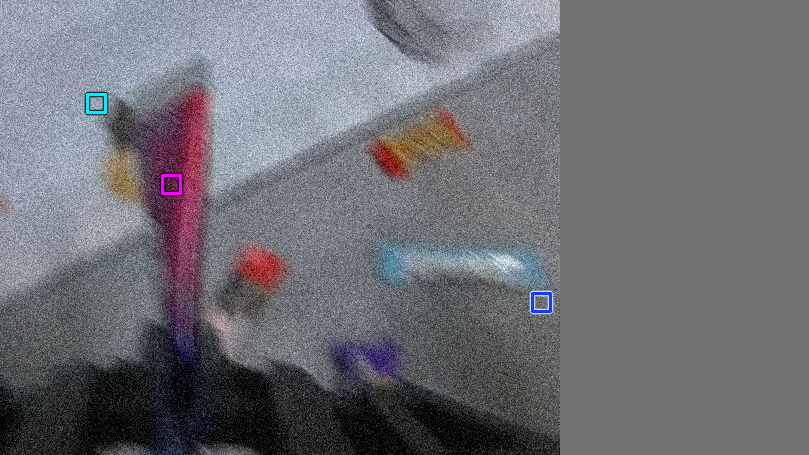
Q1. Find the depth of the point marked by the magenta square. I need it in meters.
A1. The depth is 0.147 m.

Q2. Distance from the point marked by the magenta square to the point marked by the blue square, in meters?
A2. Somewhere around 0.278 m.

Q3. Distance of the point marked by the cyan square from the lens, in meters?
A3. It's about 0.351 m away.

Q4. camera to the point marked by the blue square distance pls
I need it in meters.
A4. Somewhere near 0.336 m.

